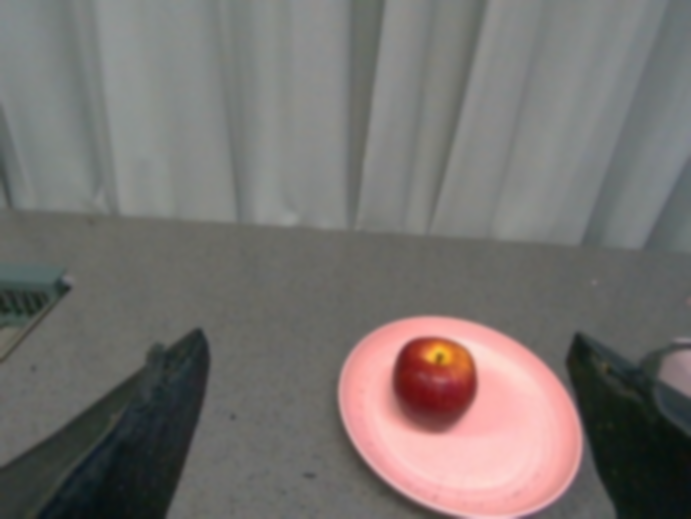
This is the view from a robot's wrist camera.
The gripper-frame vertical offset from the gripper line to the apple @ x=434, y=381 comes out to 20.5 cm down.
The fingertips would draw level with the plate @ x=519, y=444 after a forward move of 18.3 cm.
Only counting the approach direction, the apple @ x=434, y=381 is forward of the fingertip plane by 19.4 cm.
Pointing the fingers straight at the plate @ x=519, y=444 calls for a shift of 15.3 cm right and 27.4 cm down.
